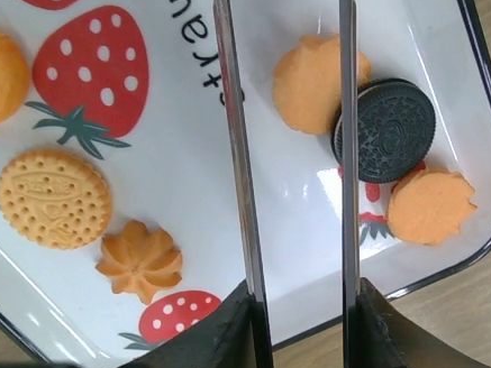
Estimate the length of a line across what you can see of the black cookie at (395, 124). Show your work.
True size: about 4.5 cm
Edges: (395, 78), (397, 179)
Size in the image = sqrt((397 - 395)^2 + (179 - 78)^2) = 101 px
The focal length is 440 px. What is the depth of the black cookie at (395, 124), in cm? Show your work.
Distance = focal length * true size / size in the image = 440 * 4.5 / 101 = 19.6 cm
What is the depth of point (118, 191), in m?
0.209
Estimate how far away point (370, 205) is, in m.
0.221
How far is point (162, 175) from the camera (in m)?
0.207
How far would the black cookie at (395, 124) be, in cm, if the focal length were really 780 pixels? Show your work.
Distance = focal length * true size / size in the image = 780 * 4.5 / 101 = 34.8 cm
